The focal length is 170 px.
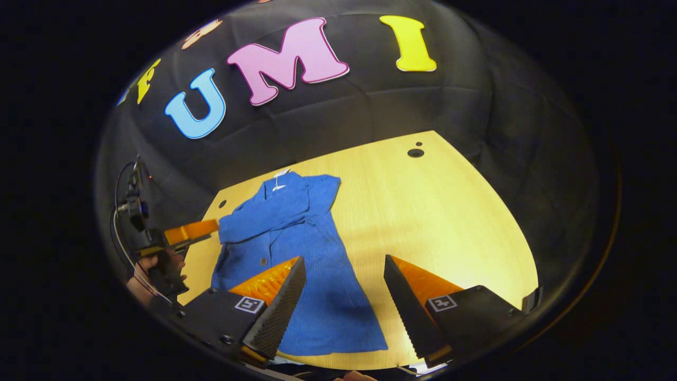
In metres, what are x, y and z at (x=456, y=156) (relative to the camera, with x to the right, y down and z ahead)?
(0.372, -0.139, 0.440)

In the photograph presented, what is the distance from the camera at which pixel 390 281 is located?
0.395 feet

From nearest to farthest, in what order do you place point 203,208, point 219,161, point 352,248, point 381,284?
point 381,284 < point 352,248 < point 219,161 < point 203,208

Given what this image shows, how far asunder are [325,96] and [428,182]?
0.44m

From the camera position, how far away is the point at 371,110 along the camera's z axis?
1.708 ft

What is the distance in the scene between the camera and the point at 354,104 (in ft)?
1.65

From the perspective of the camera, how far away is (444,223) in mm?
300

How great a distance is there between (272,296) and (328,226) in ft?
0.99

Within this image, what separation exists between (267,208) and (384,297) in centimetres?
45.4

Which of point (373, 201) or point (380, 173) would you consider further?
point (380, 173)

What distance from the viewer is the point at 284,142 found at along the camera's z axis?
627 mm

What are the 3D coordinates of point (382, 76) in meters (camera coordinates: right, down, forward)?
(0.137, -0.430, 0.407)

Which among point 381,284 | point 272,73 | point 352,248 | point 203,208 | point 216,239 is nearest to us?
point 381,284

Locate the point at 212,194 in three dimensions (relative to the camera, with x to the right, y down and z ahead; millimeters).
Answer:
(-765, 2, 815)

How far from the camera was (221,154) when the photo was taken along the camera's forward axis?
0.62 m

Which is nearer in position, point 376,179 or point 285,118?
point 376,179

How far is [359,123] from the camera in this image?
0.57 meters

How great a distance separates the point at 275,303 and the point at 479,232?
1.199 feet

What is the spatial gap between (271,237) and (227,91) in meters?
0.60

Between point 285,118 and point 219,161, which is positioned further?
point 219,161

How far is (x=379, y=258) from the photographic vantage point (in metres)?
0.30

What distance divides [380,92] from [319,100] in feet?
0.67

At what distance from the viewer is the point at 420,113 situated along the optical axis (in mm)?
513
